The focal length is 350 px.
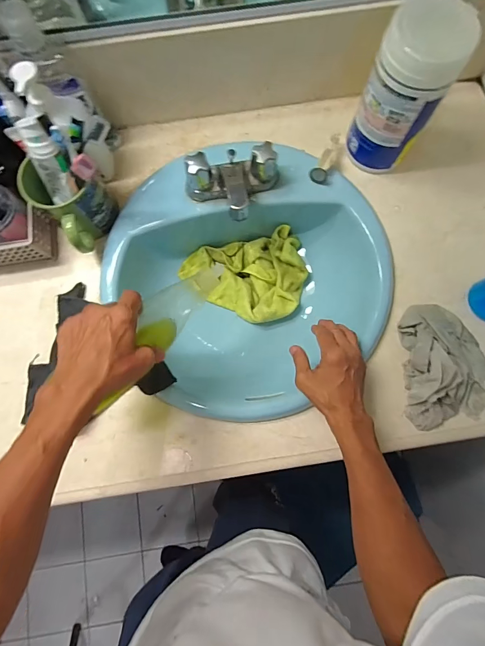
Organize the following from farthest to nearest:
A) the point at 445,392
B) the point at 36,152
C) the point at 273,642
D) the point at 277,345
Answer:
the point at 277,345, the point at 445,392, the point at 36,152, the point at 273,642

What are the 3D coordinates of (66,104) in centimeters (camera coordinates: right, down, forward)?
(-24.7, -30.6, 47.9)

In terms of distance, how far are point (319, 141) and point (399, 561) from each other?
610 millimetres

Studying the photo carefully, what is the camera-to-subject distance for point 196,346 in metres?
0.646

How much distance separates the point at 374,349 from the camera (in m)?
0.528

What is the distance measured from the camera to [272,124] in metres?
0.615

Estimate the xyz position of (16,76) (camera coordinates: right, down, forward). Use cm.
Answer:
(-27.4, -29.9, 41.4)

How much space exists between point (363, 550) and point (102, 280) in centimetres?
51.1

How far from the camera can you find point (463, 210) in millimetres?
568

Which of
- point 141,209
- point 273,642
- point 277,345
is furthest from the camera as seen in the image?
point 277,345

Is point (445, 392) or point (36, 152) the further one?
point (445, 392)

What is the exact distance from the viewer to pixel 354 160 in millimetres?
597

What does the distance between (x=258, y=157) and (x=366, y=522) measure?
494 millimetres

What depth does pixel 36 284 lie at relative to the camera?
0.571m

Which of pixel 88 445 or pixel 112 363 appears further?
pixel 88 445

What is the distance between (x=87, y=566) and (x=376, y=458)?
1.302 meters

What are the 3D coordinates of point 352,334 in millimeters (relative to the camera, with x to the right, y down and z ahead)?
(160, 16, 498)

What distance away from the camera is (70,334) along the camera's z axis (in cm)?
35.8

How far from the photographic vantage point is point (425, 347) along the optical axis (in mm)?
508

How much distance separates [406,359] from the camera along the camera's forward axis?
1.739 feet

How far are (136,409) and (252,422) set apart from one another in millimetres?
178

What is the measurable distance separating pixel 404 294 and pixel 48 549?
1.427m

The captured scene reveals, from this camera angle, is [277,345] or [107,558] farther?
[107,558]
